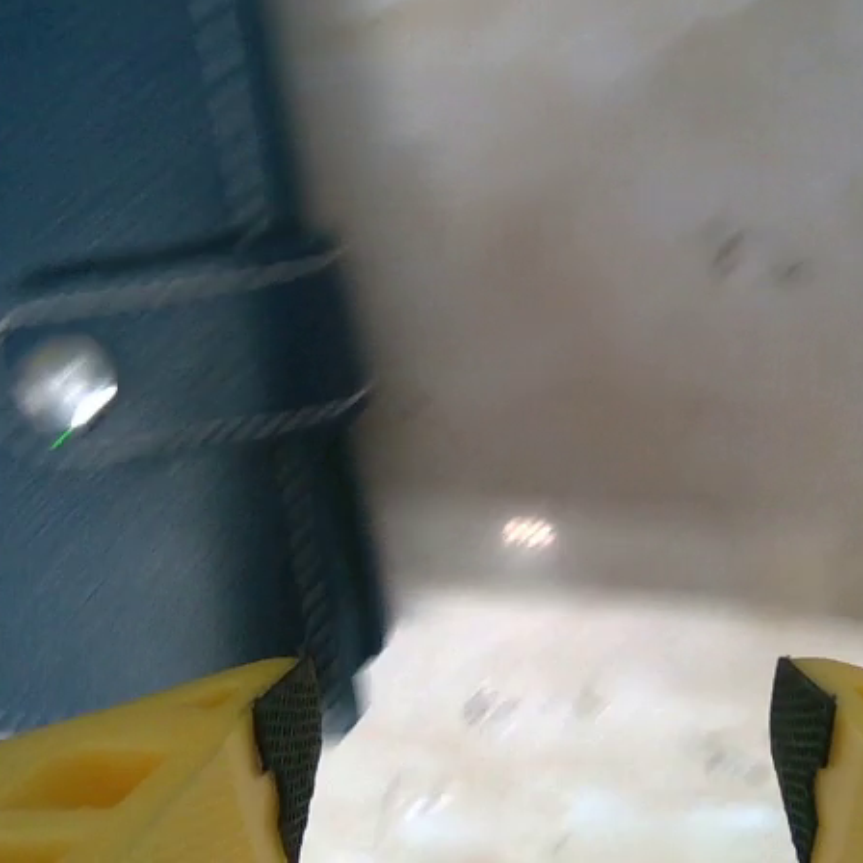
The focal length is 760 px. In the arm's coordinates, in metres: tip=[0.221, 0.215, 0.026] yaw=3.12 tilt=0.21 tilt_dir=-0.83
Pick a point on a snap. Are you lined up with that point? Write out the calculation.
Snap: pixel (60, 388)
Going straight down, the gripper lands at: (563, 613)
Error right in the image ≈ -0.054 m
Error up in the image ≈ 0.039 m
Image right, in the arm's axes = (cos(yaw), sin(yaw)) = (cos(3.12), sin(3.12)) = (-1.000, 0.022)
Image up, in the arm's axes = (-sin(yaw), cos(yaw)) = (-0.022, -1.000)
Move = error right × image right + error up × image up = -0.054 × (-1.000, 0.022) + 0.039 × (-0.022, -1.000) = (0.053, -0.040) m
Target = tip + move = (0.221, 0.215) + (0.053, -0.040) = (0.274, 0.175) m
Distance to move = √(0.053² + (-0.040)²) = 0.066 m
Lined up (within 0.02 m)? 0.066 ≥ 0.02, so no
